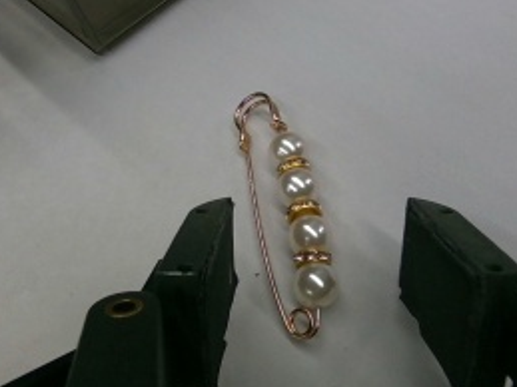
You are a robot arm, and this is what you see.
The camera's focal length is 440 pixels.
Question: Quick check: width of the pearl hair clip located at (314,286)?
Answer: 20 millimetres

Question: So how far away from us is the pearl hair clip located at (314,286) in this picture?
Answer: 108 millimetres

